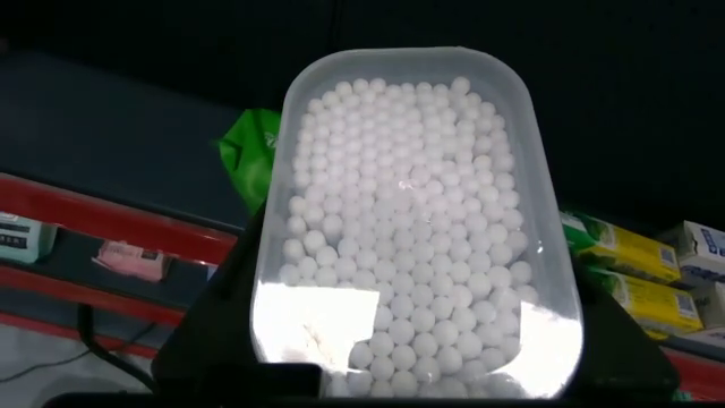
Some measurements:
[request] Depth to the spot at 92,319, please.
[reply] The estimated depth of the spot at 92,319 from the camera is 102 cm.
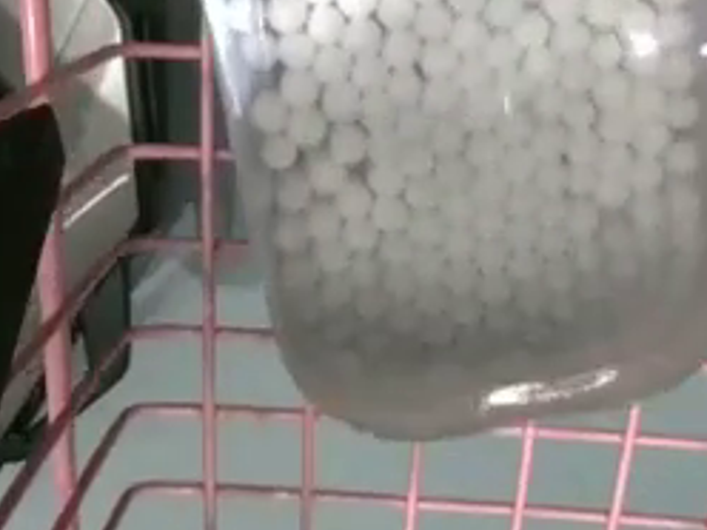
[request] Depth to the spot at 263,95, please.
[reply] The estimated depth of the spot at 263,95 from the camera is 12 cm.
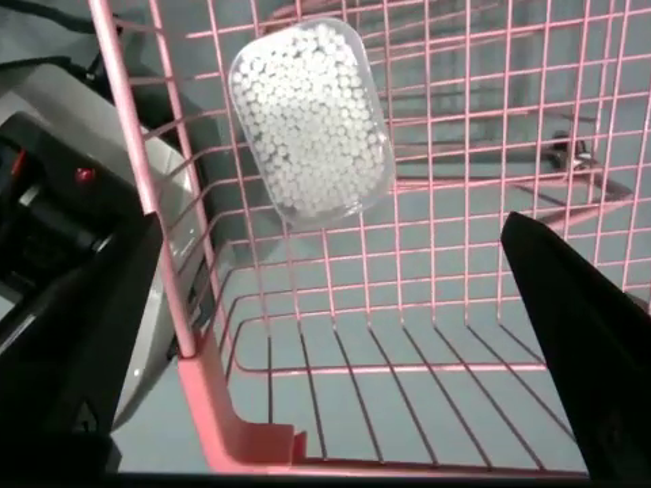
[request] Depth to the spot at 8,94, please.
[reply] The estimated depth of the spot at 8,94 from the camera is 63 cm.
